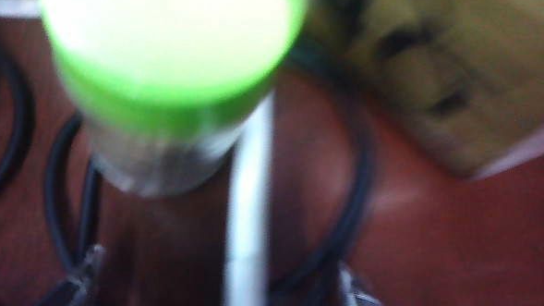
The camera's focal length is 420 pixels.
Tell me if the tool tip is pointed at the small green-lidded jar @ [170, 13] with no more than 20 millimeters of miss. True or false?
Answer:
false
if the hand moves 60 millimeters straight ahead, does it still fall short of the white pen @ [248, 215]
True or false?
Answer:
false
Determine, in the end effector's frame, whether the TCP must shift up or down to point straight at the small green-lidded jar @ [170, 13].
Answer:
For pointing at the small green-lidded jar @ [170, 13], the required vertical shift in the tool frame is up.
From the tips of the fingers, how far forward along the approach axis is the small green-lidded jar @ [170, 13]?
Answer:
Looks like 12 millimeters.
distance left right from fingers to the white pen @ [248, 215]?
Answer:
For the white pen @ [248, 215]: 7 millimeters to the right.
